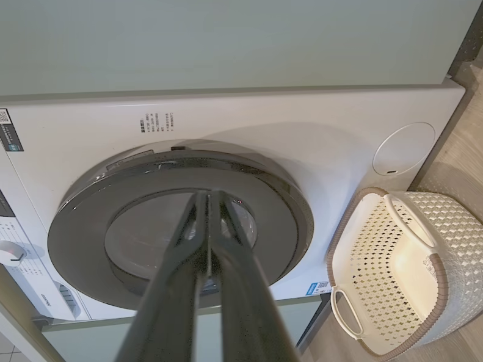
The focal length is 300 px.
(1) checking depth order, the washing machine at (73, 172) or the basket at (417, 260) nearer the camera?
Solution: The washing machine sits closer.
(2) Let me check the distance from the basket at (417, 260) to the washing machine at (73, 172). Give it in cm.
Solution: 65.4 cm or so.
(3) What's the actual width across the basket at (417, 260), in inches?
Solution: Maybe 12.3 in.
